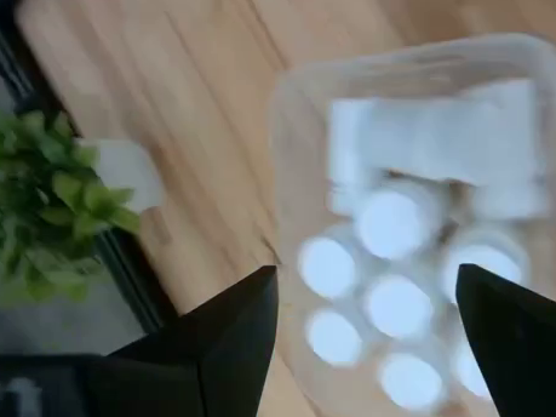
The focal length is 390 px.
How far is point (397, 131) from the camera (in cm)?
19.9
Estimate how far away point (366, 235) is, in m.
0.201
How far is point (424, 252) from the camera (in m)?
0.192
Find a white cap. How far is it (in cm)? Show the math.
Location: (410, 376)
Opposite edges: (386, 357), (436, 408)
Span in pixels = sqrt((436 - 386)^2 + (408 - 357)^2) = 71 px
Physical span: about 3.6 cm
Distance from the camera = focal length * physical span / span in pixels = 390 * 3.6 / 71 = 19.8 cm
